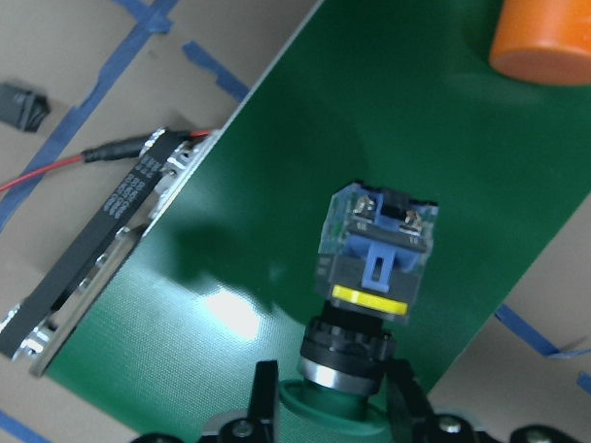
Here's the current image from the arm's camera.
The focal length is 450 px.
<question>How much distance separates the camera from pixel column 52, row 289?
Options: 10.4 cm | 19.8 cm</question>
<answer>19.8 cm</answer>
<question>What's the camera depth reading for pixel column 503, row 111?
Options: 30.1 cm | 45.5 cm | 13.1 cm | 19.9 cm</question>
<answer>19.9 cm</answer>
<question>If I'm looking through this camera, how far away is pixel column 525, row 210?
Options: 11.5 cm | 20.5 cm</question>
<answer>20.5 cm</answer>
<question>Could you check if pixel column 360, row 362 is closer to the camera than 6 cm?
Options: Yes | No</question>
<answer>No</answer>
<question>i need the depth for pixel column 503, row 148
Options: 20.1 cm | 6.8 cm | 4.0 cm | 11.7 cm</question>
<answer>20.1 cm</answer>
<question>how far away is pixel column 23, row 28 from the camera in this shot
Options: 24.3 cm | 36.1 cm</question>
<answer>24.3 cm</answer>
<question>Guess how far pixel column 21, row 147 is from the lens.
Options: 13.6 cm | 46.2 cm | 25.1 cm</question>
<answer>25.1 cm</answer>
